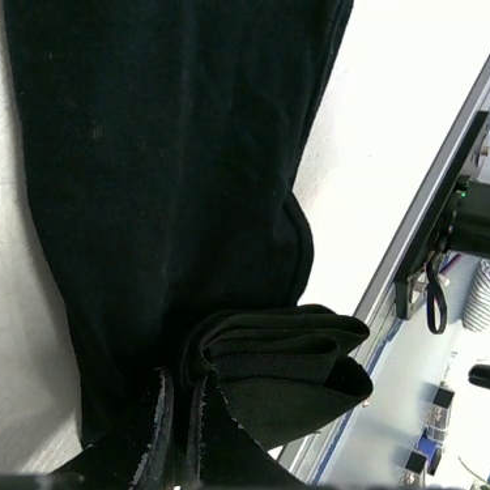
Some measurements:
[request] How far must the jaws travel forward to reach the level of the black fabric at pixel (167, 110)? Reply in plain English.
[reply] For the fingertips to be even with the black fabric at pixel (167, 110), the arm must advance 4.2 cm.
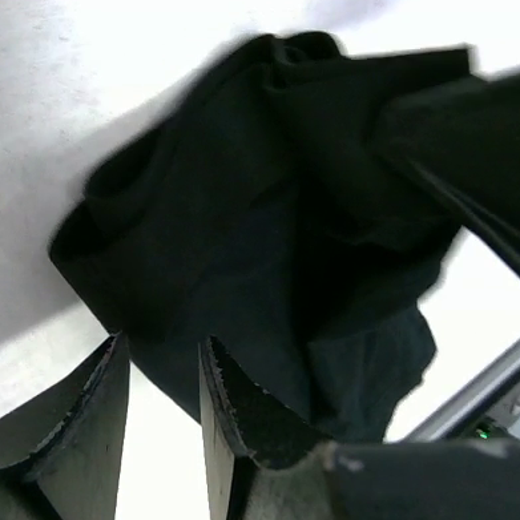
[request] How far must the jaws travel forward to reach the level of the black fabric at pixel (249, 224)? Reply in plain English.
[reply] For the fingertips to be even with the black fabric at pixel (249, 224), the arm must advance 4.4 cm.
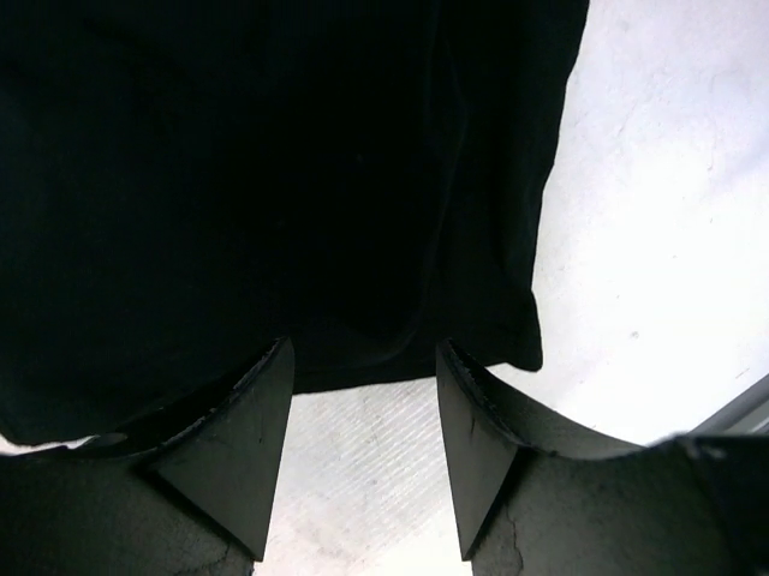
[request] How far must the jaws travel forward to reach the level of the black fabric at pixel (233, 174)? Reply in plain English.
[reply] For the fingertips to be even with the black fabric at pixel (233, 174), the arm must advance 4.7 cm.
